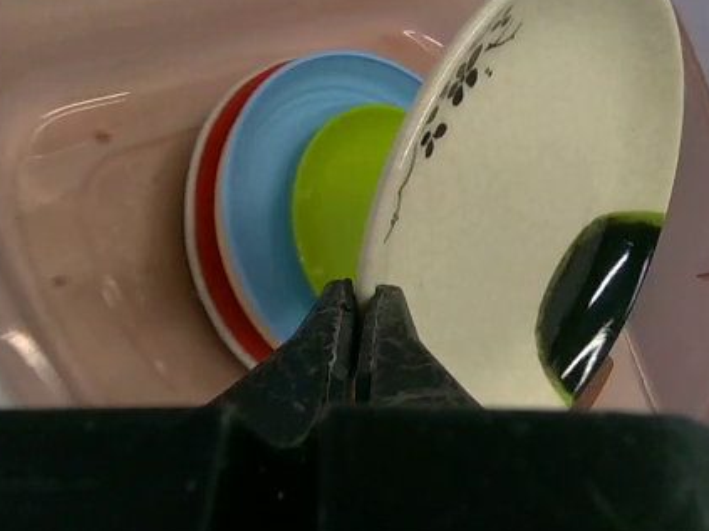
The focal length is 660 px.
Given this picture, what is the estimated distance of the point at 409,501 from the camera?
1.28 inches

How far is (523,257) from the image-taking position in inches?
8.05

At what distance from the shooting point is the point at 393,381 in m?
0.090

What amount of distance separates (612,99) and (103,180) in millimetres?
260

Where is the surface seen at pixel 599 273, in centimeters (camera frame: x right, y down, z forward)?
(8.7, 0.3, 22.8)

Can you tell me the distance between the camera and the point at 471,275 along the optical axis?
188mm

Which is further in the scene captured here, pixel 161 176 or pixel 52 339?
pixel 161 176

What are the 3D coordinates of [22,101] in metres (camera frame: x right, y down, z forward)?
(-0.168, -0.083, 0.336)

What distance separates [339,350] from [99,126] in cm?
29.7

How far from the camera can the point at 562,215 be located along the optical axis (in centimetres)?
21.2

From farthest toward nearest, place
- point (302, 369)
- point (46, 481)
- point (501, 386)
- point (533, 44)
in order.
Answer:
point (501, 386), point (533, 44), point (302, 369), point (46, 481)

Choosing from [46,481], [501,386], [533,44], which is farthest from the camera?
[501,386]

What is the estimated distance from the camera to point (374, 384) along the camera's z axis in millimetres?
89

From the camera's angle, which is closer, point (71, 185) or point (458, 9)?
point (71, 185)

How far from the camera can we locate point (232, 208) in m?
0.317

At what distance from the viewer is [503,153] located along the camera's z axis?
0.180 meters

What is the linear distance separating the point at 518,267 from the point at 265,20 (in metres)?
0.290

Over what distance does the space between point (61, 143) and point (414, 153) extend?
0.861 ft

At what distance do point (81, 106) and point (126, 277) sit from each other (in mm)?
94

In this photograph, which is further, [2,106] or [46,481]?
[2,106]

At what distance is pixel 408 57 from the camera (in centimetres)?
47.8

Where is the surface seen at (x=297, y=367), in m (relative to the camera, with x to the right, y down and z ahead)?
(-0.008, 0.015, 0.096)

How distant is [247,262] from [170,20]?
0.554ft
